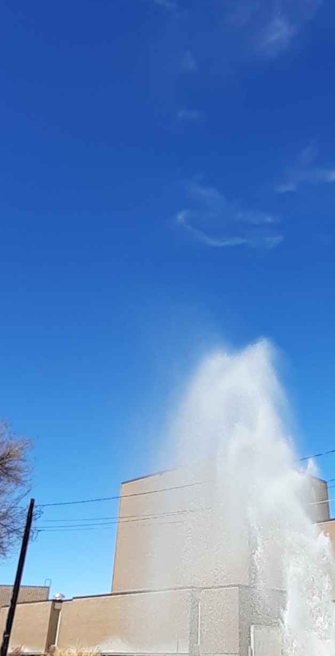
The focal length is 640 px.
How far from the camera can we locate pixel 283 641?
26.7m

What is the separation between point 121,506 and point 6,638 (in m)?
26.6

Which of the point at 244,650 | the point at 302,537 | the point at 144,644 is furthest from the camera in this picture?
the point at 144,644

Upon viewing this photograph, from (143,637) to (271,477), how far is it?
2584 cm

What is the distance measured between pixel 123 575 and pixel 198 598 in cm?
1316

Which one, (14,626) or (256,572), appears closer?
(256,572)

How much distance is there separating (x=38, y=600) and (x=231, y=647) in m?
24.8

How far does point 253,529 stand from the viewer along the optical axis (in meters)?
40.7

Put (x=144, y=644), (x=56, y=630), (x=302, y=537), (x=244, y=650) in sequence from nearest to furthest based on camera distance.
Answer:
(x=302, y=537)
(x=244, y=650)
(x=144, y=644)
(x=56, y=630)

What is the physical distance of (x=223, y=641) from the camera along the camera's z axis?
3511cm

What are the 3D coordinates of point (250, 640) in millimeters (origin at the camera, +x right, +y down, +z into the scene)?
(4412, 16407, 34481)

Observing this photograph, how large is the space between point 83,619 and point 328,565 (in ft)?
67.7

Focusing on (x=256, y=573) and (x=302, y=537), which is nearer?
(x=302, y=537)

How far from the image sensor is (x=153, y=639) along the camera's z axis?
1573 inches

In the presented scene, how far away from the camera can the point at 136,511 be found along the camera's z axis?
50547mm

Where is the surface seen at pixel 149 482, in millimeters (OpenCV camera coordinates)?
(-1206, 11865, 49707)

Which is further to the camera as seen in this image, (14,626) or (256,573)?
(14,626)

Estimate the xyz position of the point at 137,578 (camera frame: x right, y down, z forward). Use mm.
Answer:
(-2019, 18329, 48206)

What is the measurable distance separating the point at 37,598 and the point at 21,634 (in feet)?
55.1

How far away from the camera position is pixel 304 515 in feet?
60.9

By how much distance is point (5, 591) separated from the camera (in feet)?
220

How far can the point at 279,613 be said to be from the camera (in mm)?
36311

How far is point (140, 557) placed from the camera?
48.6m
